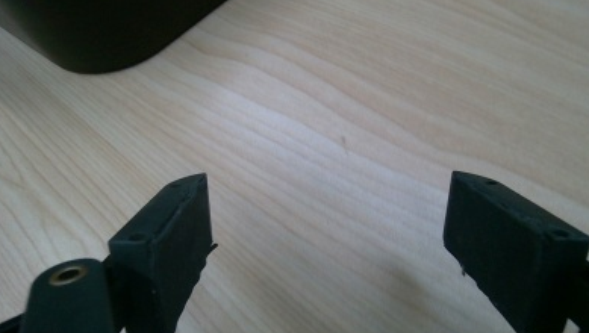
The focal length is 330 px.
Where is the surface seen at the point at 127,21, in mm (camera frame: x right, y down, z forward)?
(-83, -72, 164)

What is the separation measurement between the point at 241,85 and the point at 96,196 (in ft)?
0.277

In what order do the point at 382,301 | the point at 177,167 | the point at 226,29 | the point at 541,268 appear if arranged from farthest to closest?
the point at 226,29 → the point at 177,167 → the point at 382,301 → the point at 541,268

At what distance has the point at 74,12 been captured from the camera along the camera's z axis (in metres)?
0.150

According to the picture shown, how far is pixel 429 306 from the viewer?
0.373 ft

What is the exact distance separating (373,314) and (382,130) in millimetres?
78

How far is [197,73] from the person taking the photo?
176 mm

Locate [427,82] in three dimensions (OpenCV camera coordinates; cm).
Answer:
(6.7, -4.2, 16.3)

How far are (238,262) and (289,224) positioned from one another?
2.4 cm

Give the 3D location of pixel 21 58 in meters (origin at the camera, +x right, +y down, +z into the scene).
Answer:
(-0.157, -0.062, 0.191)

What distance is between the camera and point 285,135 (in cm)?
15.3

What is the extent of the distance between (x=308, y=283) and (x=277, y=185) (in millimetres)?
42

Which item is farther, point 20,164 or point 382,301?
point 20,164

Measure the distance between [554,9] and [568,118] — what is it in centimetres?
8.1

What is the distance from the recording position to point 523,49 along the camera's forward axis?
0.171 m

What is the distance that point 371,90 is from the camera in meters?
0.163

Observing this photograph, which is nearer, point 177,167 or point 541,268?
point 541,268

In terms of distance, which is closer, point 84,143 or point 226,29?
point 84,143

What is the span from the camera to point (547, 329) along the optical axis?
0.210 feet

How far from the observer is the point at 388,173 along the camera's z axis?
5.50 inches

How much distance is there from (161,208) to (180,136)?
8.9 centimetres

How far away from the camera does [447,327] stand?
11.0 cm

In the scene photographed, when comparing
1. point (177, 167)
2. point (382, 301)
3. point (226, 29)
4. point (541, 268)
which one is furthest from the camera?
point (226, 29)
